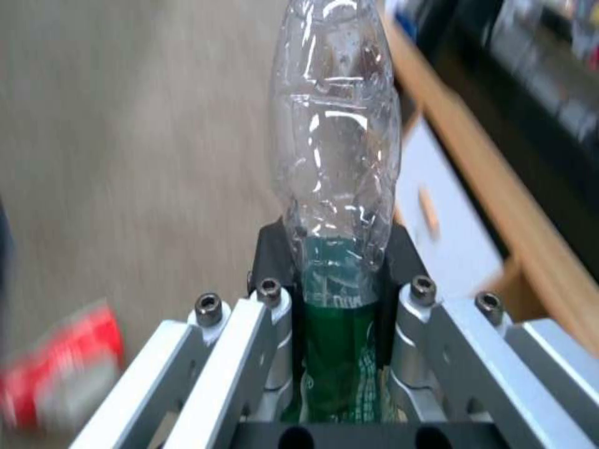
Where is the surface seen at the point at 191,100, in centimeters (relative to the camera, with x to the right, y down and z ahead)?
(-37.0, -31.5, 102.7)

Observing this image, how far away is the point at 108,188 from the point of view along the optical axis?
698mm

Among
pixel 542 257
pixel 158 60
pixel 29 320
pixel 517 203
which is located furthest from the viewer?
pixel 158 60

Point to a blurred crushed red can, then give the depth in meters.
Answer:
(63, 370), 0.448 meters

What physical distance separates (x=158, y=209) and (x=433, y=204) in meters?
0.735

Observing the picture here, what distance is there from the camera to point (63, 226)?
60.1 cm

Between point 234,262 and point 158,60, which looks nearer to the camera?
point 234,262

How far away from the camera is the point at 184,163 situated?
0.858m

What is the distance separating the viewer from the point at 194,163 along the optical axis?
0.879 m

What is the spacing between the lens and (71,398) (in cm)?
45.0

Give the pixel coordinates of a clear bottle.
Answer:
[336,144]

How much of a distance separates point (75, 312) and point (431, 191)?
876mm

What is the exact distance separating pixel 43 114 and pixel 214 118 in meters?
0.460

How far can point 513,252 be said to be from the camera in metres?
0.654

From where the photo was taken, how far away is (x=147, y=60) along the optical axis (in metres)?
1.025

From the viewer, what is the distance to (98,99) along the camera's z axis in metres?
0.825

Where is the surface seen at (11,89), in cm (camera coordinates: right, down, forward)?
(-67.6, -23.5, 70.9)

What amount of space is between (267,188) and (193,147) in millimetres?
242

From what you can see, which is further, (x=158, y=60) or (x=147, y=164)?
(x=158, y=60)
